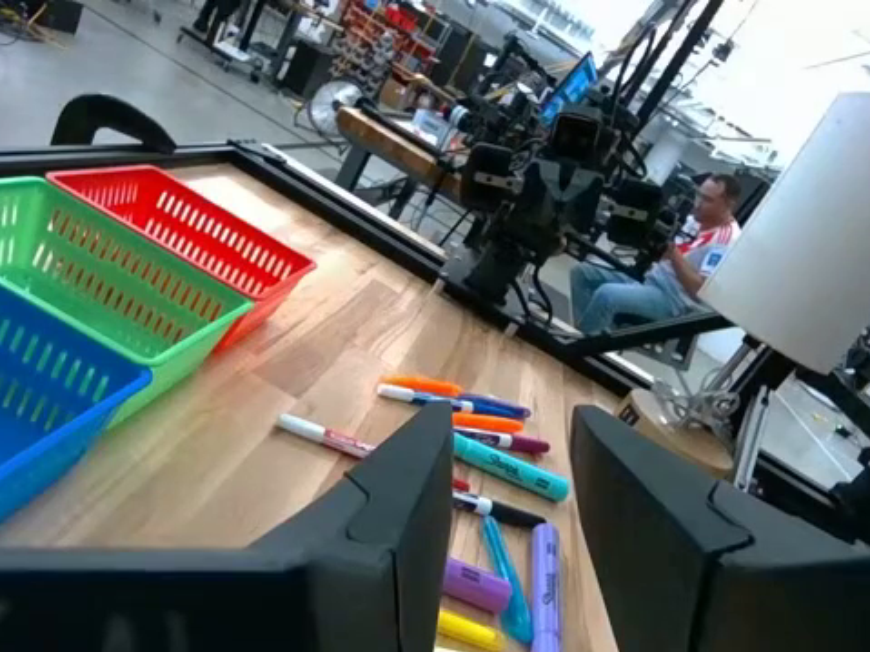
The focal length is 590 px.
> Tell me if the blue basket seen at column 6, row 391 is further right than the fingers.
No.
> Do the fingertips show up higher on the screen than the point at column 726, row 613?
Yes.
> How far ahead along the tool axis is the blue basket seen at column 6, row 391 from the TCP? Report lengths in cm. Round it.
Approx. 15 cm.
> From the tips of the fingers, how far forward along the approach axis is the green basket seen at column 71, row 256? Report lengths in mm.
260 mm in the pointing direction.
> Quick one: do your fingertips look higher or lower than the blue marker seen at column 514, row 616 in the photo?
In the photo, the fingertips appear higher than the blue marker seen at column 514, row 616.
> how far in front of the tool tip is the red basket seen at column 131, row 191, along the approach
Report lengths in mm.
About 356 mm, forward only.
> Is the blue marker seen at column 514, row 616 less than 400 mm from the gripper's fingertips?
Yes.
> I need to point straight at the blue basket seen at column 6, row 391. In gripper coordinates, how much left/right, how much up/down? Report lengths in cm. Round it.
Move 22 cm left and 6 cm down.
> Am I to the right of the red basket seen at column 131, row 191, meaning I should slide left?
Yes.
